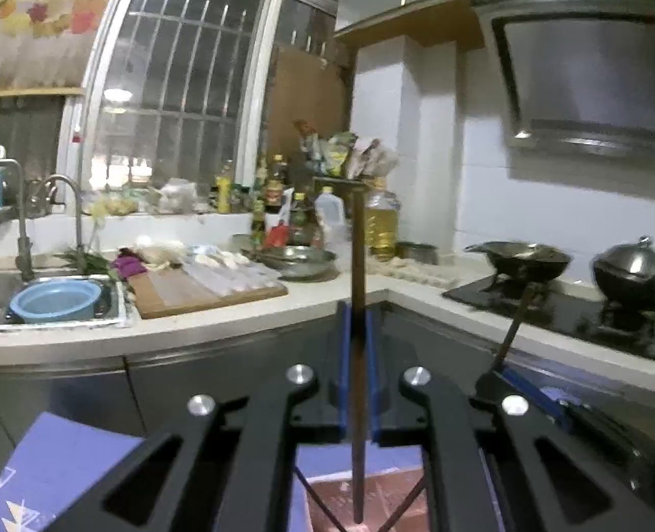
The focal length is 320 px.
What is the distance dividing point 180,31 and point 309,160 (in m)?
0.846

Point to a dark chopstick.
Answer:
(358, 306)

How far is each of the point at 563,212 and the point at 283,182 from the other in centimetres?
113.6

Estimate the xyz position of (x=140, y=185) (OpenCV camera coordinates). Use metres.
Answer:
(-0.737, -0.293, 1.047)

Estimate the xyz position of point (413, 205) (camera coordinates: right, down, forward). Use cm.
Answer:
(37.9, -26.4, 133.7)

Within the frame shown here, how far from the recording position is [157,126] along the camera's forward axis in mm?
1052

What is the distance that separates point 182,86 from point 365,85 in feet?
2.736

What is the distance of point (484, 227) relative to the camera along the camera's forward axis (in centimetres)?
119.6

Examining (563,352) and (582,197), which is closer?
(563,352)

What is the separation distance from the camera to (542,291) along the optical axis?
2.709 ft

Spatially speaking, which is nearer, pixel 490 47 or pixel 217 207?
pixel 490 47

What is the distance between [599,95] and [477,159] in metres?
0.617

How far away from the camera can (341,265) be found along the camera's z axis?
1.069 m

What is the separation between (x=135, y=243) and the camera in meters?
0.856

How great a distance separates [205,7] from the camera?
0.982 m

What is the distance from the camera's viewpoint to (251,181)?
1.234m

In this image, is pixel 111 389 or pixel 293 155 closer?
pixel 111 389

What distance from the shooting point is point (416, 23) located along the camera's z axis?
0.964 metres
